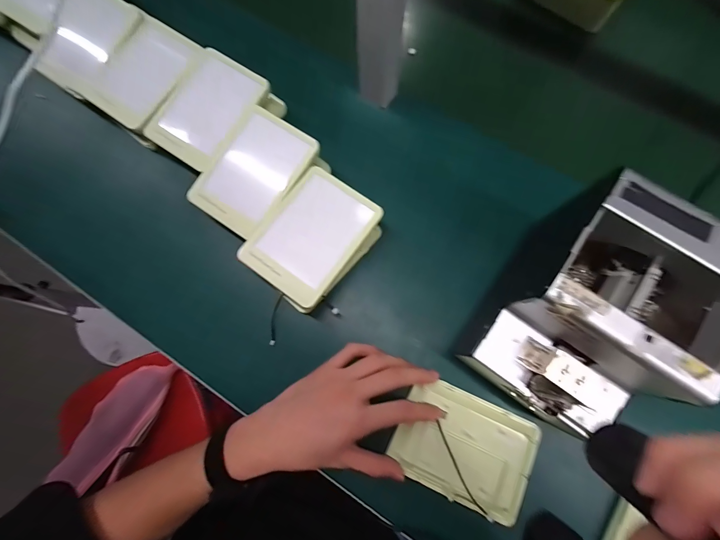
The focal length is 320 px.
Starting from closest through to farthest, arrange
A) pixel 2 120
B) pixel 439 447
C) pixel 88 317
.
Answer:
1. pixel 439 447
2. pixel 2 120
3. pixel 88 317

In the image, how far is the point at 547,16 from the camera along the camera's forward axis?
48.4 cm

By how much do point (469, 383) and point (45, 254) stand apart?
29.94 inches

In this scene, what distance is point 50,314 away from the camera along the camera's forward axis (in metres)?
0.700

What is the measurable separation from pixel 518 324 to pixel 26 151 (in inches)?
24.48

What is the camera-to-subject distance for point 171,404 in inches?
23.59

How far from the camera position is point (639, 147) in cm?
43.2

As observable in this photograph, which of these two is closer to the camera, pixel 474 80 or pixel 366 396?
pixel 366 396

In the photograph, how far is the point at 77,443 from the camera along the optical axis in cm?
54.9

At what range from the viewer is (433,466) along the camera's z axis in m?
0.312

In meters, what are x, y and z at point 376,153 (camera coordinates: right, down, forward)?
(0.023, -0.164, 0.444)

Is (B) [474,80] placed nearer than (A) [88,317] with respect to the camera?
Yes

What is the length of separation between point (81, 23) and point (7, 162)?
20.2cm

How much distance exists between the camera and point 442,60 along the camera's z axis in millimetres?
464

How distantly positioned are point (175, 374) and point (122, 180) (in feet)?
1.323

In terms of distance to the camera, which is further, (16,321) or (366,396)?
(16,321)

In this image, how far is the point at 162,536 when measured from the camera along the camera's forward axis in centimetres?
29.6

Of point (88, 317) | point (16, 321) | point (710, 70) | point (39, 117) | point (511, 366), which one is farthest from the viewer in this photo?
point (88, 317)

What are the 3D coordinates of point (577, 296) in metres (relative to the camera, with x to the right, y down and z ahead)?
(0.151, 0.018, 0.219)

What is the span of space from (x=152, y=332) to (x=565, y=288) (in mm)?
436

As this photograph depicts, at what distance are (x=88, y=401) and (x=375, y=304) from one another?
0.666 m

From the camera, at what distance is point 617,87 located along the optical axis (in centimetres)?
48.3

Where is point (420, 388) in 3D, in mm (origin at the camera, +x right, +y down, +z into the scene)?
(64, 124, 331)
